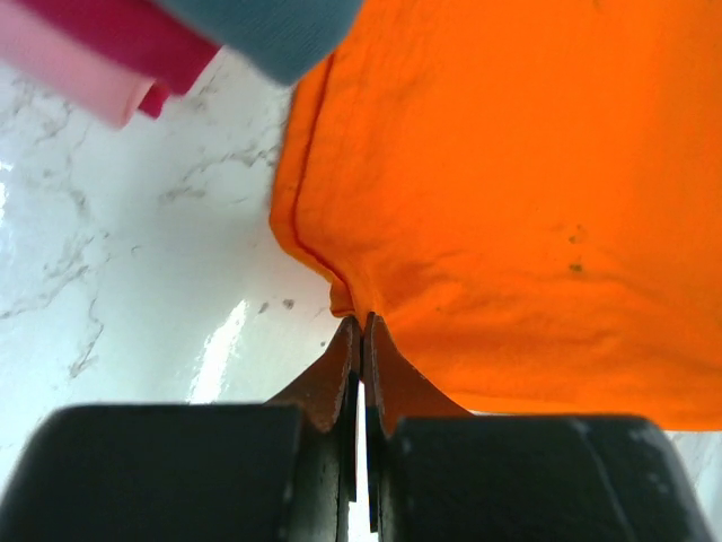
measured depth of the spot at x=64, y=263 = 5.9 in.
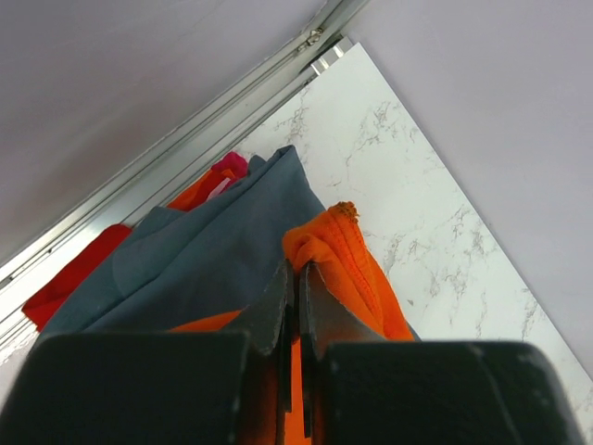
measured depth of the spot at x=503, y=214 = 19.5 in.
